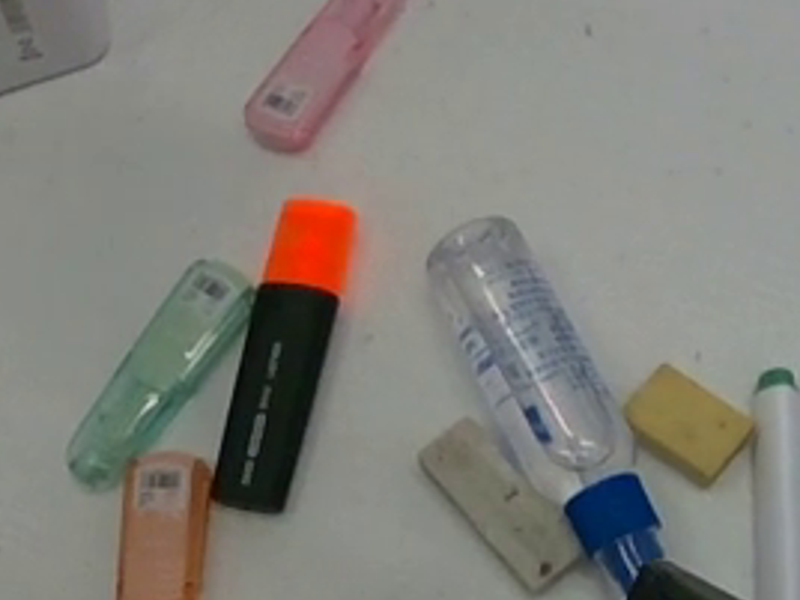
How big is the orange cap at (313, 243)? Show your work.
Physical size ~ 2.4 cm
Opposite edges: (275, 237), (349, 250)
Size in pixels = sqrt((349 - 275)**2 + (250 - 237)**2) = 75 px
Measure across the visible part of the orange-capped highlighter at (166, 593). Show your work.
Physical size ~ 2.5 cm
Opposite edges: (116, 590), (197, 596)
Size in pixels = sqrt((197 - 116)**2 + (596 - 590)**2) = 81 px
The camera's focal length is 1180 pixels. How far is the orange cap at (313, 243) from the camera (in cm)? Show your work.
Depth = focal length * physical size / size in pixels = 1180 * 2.4 / 75 = 37.8 cm
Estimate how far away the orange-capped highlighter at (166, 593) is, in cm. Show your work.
Depth = focal length * physical size / size in pixels = 1180 * 2.5 / 81 = 36.4 cm
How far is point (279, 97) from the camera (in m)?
0.411
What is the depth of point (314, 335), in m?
0.373
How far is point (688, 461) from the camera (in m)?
0.332
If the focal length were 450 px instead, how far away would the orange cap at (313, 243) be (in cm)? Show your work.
Depth = focal length * physical size / size in pixels = 450 * 2.4 / 75 = 14.4 cm
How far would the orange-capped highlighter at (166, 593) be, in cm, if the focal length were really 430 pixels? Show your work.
Depth = focal length * physical size / size in pixels = 430 * 2.5 / 81 = 13.3 cm
